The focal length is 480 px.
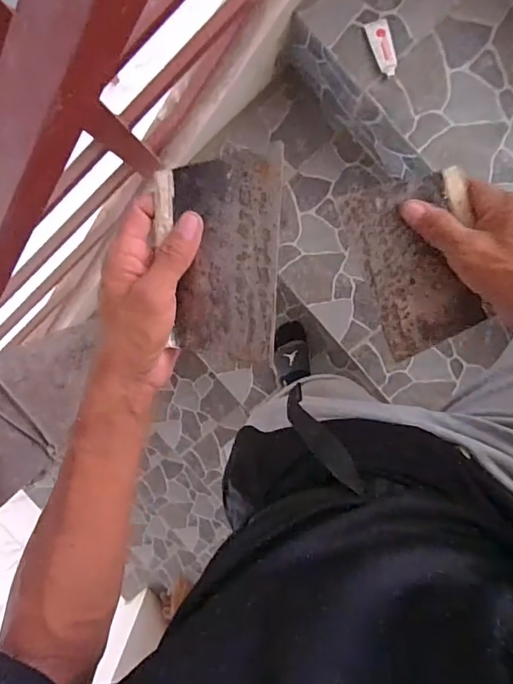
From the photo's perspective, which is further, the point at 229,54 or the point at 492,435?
the point at 229,54

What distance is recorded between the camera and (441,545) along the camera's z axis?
1.152 feet

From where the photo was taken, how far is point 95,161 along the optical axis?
0.809 metres

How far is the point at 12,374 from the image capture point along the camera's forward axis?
0.614 m

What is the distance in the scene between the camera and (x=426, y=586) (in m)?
0.320

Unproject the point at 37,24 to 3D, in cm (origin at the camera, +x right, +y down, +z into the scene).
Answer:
(-13.3, -19.3, 28.2)

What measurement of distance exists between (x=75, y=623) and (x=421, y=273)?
1.192 feet

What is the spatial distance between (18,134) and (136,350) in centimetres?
18.2

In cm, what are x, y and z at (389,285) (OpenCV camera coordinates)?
(10.5, -4.6, 39.0)

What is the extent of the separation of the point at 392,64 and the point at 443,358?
0.609 meters

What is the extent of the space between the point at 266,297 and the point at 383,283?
0.127m

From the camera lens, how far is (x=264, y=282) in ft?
1.008

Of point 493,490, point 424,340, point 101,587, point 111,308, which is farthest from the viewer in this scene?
point 493,490

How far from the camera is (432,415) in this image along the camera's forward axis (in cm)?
53.1

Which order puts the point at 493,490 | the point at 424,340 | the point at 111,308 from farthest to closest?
the point at 493,490 → the point at 424,340 → the point at 111,308

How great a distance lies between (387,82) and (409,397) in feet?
2.179

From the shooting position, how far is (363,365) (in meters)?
1.115

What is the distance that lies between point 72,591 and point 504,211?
1.299 feet

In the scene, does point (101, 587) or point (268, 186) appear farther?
point (101, 587)

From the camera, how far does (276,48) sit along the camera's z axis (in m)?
0.884

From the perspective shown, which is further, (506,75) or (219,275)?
(506,75)

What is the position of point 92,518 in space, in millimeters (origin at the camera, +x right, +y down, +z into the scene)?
(-117, 124, 335)

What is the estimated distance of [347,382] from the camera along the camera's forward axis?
84.1cm
